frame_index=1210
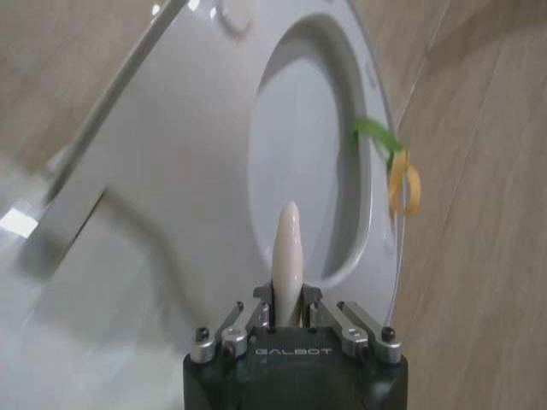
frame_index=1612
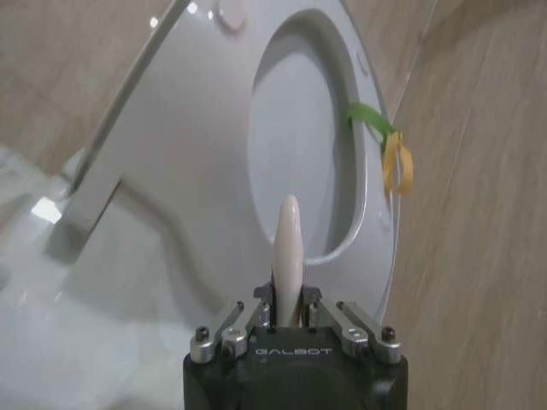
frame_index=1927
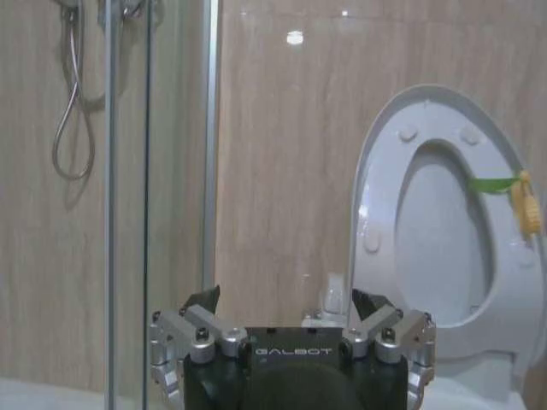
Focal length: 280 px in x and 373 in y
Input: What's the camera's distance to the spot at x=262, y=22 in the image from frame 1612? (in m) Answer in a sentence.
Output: I'd estimate 0.326 metres.
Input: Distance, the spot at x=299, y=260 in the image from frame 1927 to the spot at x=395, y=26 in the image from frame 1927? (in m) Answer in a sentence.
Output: I get 0.639 metres.
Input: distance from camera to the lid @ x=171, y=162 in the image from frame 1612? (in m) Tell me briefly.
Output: About 0.264 metres from the camera.
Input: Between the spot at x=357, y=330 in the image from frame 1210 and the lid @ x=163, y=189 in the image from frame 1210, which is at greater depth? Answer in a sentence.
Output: My answer is the lid @ x=163, y=189 in the image from frame 1210.
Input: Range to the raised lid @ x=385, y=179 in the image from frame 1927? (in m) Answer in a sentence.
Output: It's roughly 0.605 metres from the lens.
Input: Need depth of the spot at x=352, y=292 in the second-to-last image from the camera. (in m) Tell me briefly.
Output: Roughly 0.385 metres.
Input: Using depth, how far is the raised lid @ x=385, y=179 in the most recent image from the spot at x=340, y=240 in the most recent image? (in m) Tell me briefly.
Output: ~0.354 metres
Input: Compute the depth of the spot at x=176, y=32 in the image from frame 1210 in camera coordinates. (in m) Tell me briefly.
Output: Roughly 0.229 metres from the viewpoint.
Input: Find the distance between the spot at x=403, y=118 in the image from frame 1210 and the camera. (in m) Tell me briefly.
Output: Maybe 1.000 metres.
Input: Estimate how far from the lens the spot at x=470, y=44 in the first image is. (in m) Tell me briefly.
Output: Estimated at 0.933 metres.
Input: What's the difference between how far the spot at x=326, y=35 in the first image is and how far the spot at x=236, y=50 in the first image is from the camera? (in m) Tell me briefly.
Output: 0.161 metres behind.
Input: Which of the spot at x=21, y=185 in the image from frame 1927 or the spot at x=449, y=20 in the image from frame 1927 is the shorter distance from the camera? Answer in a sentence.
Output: The spot at x=449, y=20 in the image from frame 1927 sits closer.
